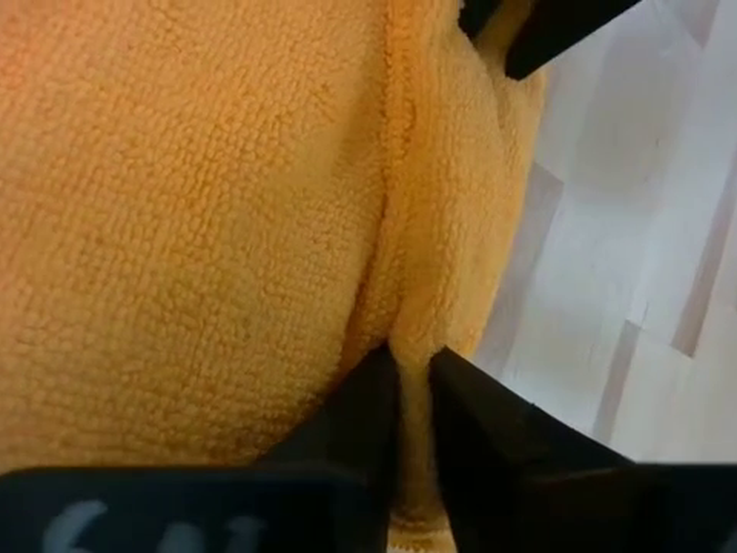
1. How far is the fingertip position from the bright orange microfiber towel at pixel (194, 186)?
Around 5.7 centimeters
